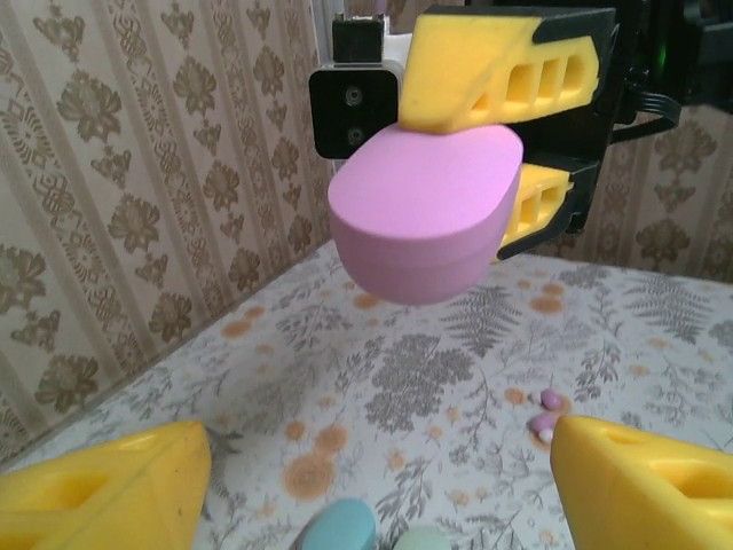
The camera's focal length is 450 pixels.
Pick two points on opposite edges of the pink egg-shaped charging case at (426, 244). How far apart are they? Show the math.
Physical size: about 4.3 cm
Opposite edges: (426, 134), (426, 304)
Size in the image = 304 - 134 = 170 px
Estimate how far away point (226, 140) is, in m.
0.63
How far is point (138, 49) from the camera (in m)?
0.51
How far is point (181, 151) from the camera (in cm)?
57.7
